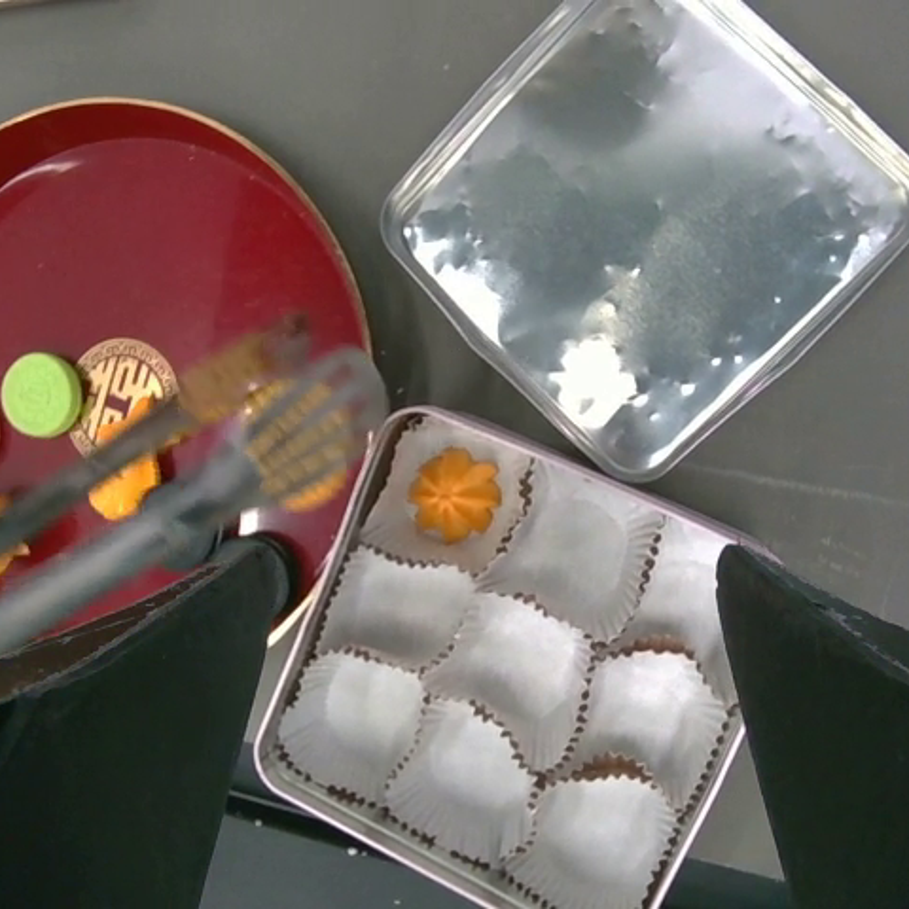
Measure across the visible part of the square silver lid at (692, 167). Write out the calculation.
Real size ≈ 19.2 cm
Edges: (499, 370), (800, 56)
Size in the image = sqrt((800 - 499)^2 + (370 - 56)^2) = 435 px
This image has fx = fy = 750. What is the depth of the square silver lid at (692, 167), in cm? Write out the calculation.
Depth = focal length * real size / size in the image = 750 * 19.2 / 435 = 33.1 cm
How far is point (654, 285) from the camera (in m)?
0.338
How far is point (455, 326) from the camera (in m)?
0.358
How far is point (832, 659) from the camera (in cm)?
9.8
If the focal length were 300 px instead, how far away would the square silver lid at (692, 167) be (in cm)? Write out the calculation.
Depth = focal length * real size / size in the image = 300 * 19.2 / 435 = 13.2 cm
